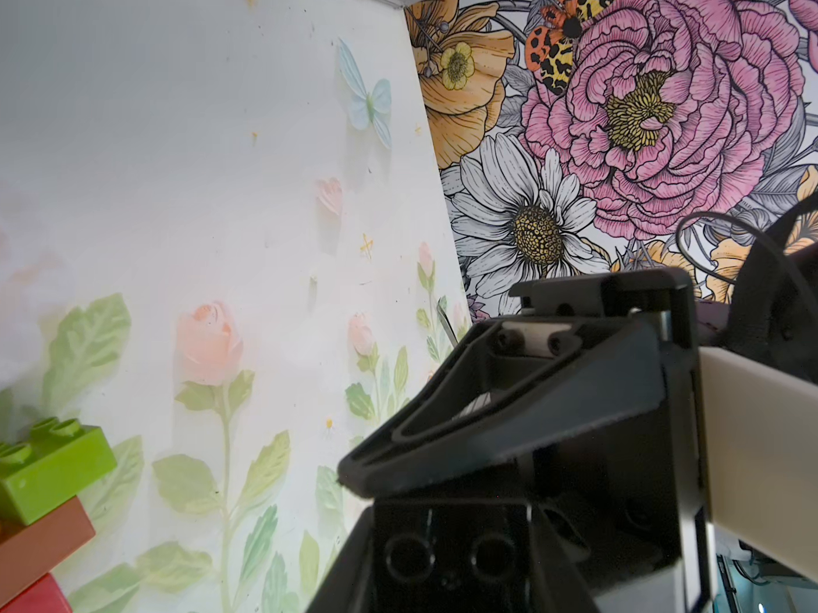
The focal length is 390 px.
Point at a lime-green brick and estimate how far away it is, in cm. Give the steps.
Pixel: (26, 476)
Edge pixels: (25, 441), (62, 502)
Span in the image = √((62 - 25)² + (502 - 441)²) = 71 px
Real span ≈ 2.6 cm
Distance from the camera = focal length · real span / span in the image = 390 · 2.6 / 71 = 14.3 cm
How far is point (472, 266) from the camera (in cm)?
74.7
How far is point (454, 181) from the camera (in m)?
0.696
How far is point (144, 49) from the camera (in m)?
0.228
